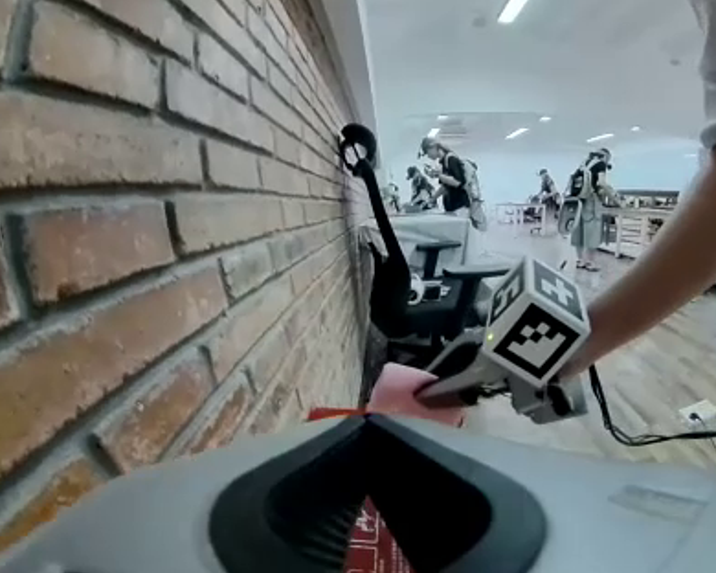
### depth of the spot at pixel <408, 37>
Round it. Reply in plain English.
The camera is separated from the spot at pixel <408, 37> by 263 cm.

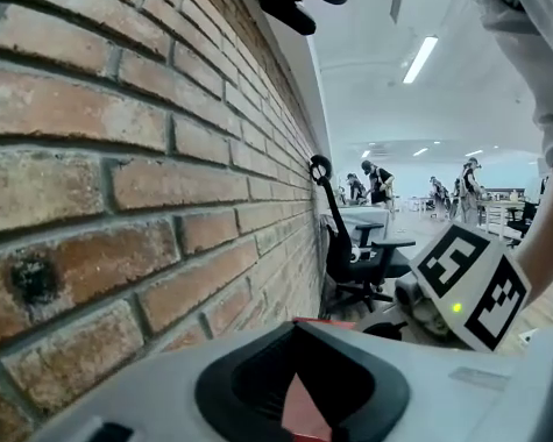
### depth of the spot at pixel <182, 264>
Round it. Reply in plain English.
The camera is separated from the spot at pixel <182, 264> by 18 cm.

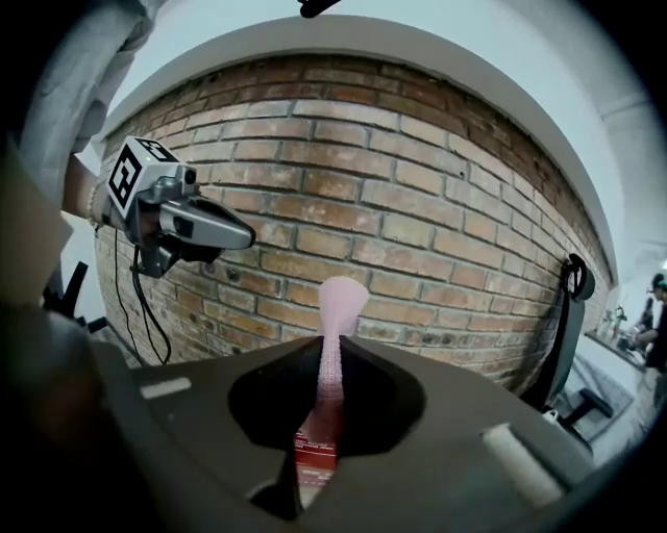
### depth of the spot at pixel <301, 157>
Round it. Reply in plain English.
The camera is separated from the spot at pixel <301, 157> by 30 cm.

